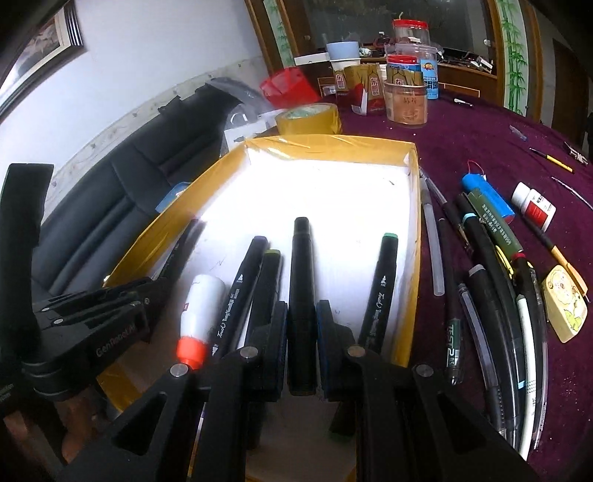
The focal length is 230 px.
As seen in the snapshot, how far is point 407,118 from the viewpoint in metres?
0.314

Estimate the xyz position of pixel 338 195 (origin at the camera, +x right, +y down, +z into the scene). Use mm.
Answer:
(41, -56, 223)

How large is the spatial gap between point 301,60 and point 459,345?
1.520m

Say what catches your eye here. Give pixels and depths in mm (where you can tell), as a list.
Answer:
- yellow eraser (565, 312)
- box (333, 143): 252 mm
- small red-labelled bottle (535, 208)
- white bottle (202, 304): 138 mm
- blue battery pack (485, 197): 159 mm
- purple-capped marker (244, 282): 157 mm

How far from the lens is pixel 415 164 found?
0.184m

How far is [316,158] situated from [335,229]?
127 mm

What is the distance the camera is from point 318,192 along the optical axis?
232mm

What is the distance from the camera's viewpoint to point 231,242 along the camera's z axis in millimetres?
207

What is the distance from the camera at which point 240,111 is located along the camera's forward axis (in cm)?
104.8

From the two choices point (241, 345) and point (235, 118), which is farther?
point (235, 118)

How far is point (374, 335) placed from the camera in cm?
11.6

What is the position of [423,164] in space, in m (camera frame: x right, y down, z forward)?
(0.161, -0.110, 0.246)

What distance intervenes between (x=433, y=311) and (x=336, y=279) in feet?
0.243

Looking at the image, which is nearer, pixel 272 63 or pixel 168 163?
pixel 168 163

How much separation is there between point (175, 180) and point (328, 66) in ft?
3.541

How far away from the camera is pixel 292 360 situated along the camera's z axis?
0.099 m

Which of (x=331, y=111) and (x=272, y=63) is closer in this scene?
(x=331, y=111)

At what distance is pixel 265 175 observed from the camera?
0.273 meters
